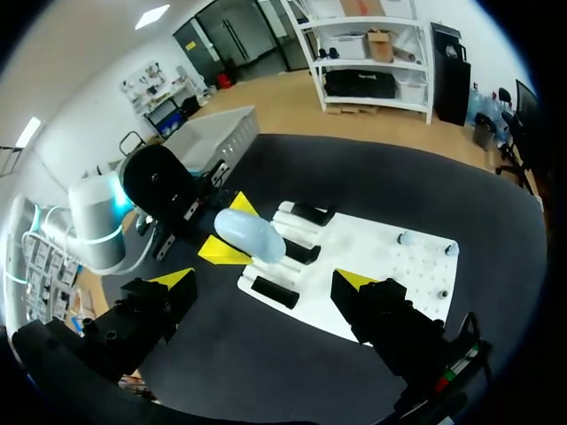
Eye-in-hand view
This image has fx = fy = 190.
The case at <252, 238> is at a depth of 11.7cm.
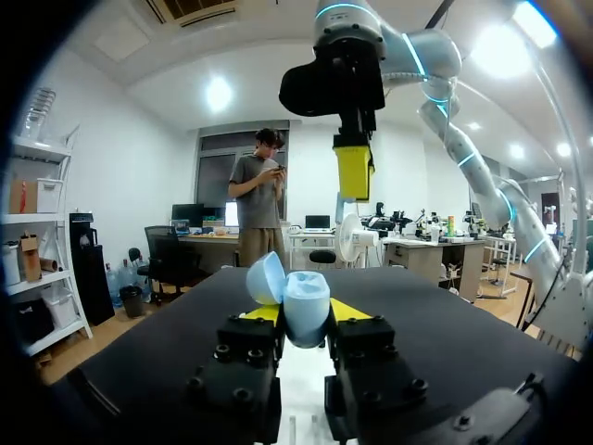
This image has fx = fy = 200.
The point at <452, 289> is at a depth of 130.8cm.
